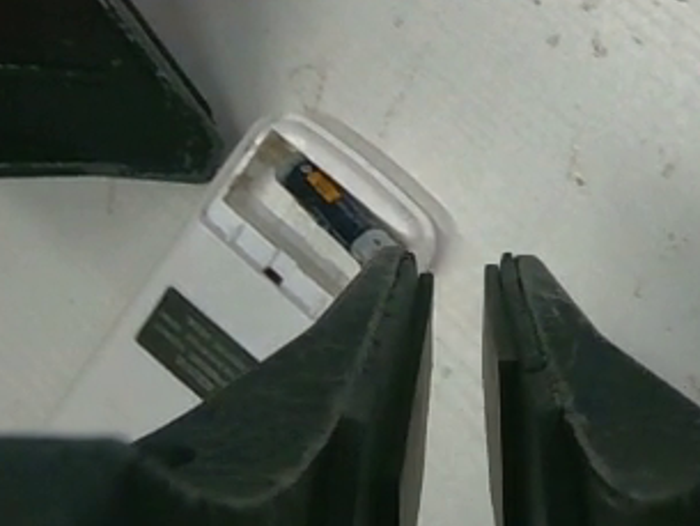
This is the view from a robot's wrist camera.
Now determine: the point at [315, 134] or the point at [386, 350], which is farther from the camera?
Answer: the point at [315, 134]
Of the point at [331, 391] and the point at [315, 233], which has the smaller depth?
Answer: the point at [331, 391]
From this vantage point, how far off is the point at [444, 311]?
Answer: about 10 inches
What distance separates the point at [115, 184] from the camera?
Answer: about 11 inches
